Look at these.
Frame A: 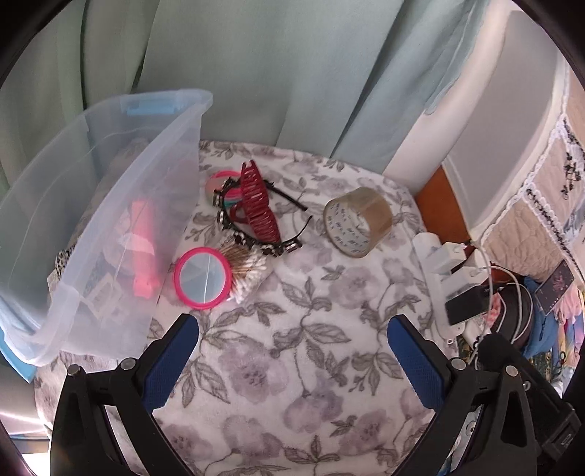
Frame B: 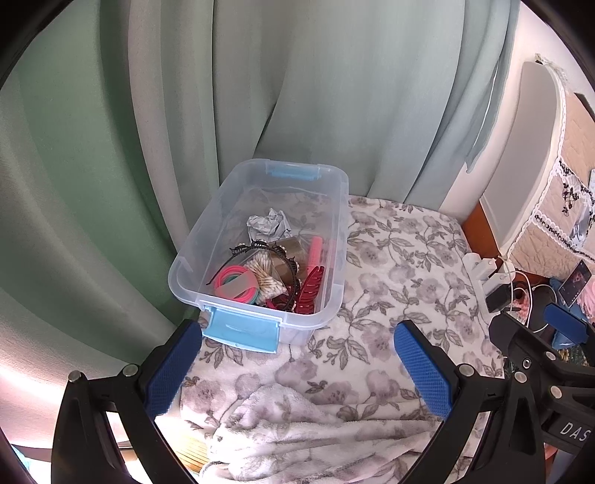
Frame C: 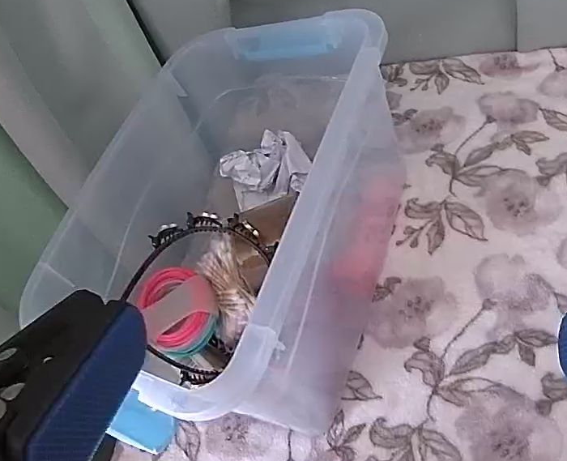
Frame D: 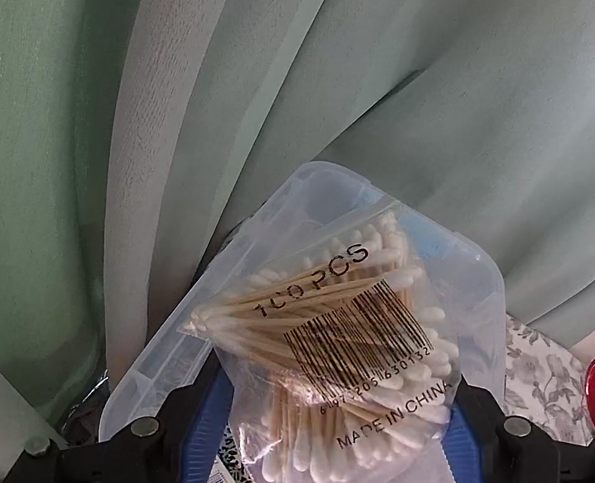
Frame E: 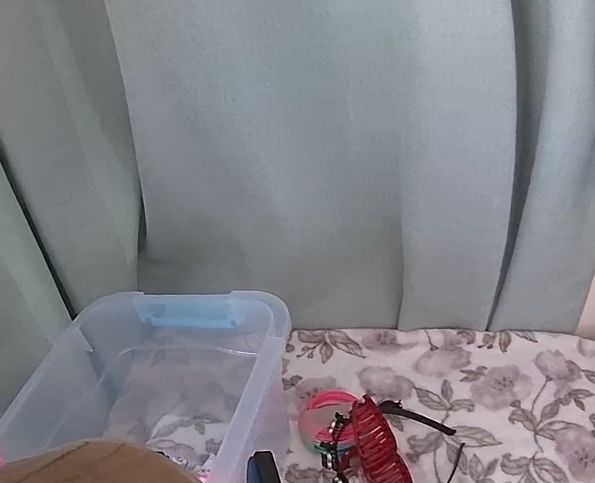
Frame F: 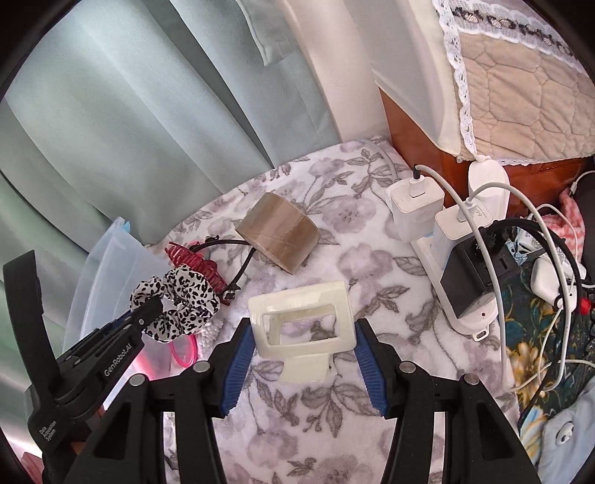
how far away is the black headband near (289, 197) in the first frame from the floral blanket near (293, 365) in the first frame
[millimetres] roughly 234 mm
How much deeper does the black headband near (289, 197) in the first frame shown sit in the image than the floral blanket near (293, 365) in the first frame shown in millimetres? I'd say 124 mm.
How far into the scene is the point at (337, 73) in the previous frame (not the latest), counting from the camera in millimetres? Looks like 330 mm.
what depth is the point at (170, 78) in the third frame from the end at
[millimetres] Depth: 187 mm.
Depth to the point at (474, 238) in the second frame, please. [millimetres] About 495 mm.
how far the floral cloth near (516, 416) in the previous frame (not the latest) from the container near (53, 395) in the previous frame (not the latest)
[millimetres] The distance is about 443 mm.
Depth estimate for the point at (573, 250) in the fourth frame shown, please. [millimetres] Depth: 392 mm.
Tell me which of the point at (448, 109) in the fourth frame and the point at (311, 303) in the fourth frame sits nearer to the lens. The point at (311, 303) in the fourth frame sits closer.
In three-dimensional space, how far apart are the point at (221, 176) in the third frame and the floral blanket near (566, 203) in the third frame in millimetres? Just about 301 mm.
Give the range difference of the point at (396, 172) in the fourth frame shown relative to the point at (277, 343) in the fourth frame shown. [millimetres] 317 mm more distance.
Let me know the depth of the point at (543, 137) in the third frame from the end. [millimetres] 326 mm.
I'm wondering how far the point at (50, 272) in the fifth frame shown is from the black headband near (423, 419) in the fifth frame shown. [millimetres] Looks like 424 mm.
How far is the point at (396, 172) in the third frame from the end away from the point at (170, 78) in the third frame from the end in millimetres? ~299 mm
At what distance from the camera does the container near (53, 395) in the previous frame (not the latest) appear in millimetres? Depth: 307 mm.
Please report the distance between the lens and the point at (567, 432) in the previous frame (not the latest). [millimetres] Maybe 349 mm.
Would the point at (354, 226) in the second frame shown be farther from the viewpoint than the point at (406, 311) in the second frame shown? Yes
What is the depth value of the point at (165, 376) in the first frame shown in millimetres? It's 67 mm away.
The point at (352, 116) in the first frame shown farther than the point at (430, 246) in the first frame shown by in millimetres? It's 49 mm farther away.
